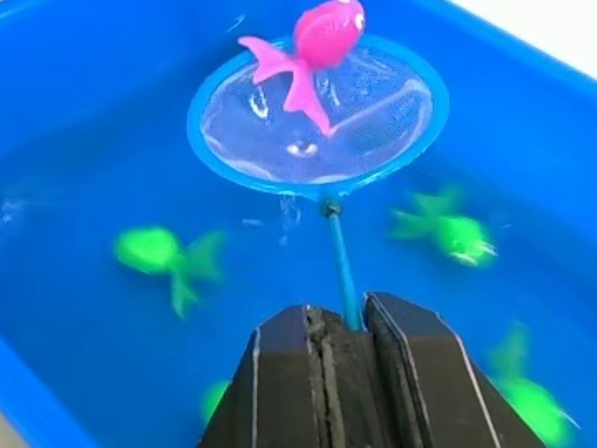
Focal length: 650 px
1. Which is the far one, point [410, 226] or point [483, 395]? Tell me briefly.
Farther: point [410, 226]
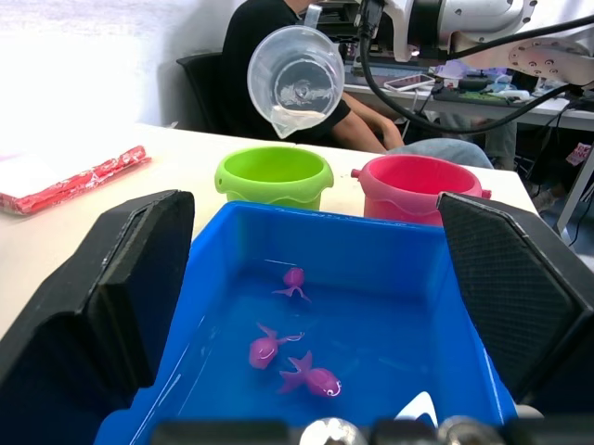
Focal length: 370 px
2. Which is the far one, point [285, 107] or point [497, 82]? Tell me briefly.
Farther: point [497, 82]
